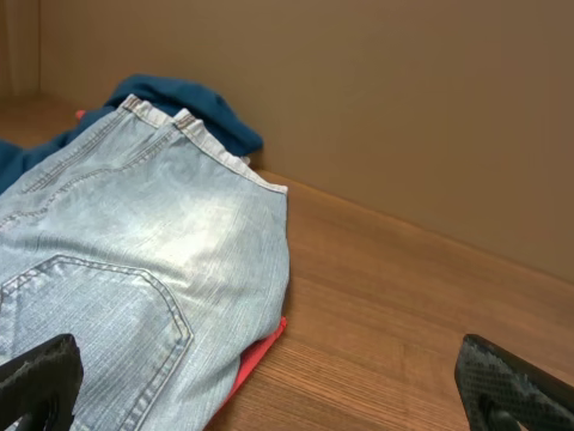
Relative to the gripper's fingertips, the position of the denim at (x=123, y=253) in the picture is higher.
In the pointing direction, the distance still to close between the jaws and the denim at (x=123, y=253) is 6.9 inches.
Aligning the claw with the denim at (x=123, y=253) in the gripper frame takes 4.3 inches to the left and 3.1 inches down.
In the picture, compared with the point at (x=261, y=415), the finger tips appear higher.
